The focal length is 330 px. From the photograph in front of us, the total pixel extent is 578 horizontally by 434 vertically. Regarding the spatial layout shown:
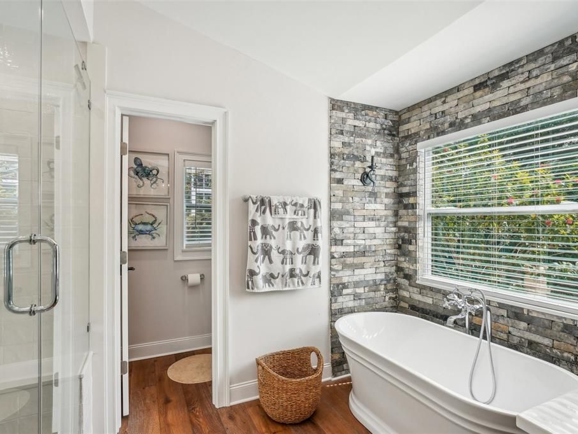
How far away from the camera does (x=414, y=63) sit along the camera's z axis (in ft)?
7.40

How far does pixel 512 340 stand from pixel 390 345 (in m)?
0.85

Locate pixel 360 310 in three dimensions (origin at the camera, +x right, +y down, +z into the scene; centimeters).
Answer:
(64, 84, 298)

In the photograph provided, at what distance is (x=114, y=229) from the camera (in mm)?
2120

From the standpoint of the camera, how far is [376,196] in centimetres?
305

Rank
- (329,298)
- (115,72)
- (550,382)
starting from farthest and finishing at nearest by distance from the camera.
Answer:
(329,298) > (115,72) > (550,382)

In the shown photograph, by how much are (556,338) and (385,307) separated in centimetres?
133

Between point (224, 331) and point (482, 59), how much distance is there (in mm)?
2576

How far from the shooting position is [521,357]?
1.94 meters

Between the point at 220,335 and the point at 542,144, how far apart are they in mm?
2496

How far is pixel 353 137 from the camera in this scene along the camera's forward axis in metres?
2.94

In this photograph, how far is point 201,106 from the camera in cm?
234

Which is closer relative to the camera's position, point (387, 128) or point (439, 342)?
point (439, 342)

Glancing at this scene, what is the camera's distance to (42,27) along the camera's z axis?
3.75ft

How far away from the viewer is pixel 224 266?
243cm

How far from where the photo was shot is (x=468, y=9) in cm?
166

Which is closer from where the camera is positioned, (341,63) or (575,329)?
(575,329)

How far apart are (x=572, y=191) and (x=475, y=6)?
1195 mm

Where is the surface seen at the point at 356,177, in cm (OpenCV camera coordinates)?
(60, -35, 295)

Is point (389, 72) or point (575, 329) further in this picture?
point (389, 72)

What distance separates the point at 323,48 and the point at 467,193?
154 centimetres

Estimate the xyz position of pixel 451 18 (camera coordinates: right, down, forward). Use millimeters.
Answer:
(855, -1041, 1749)

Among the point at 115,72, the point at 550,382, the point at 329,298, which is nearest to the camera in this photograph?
the point at 550,382
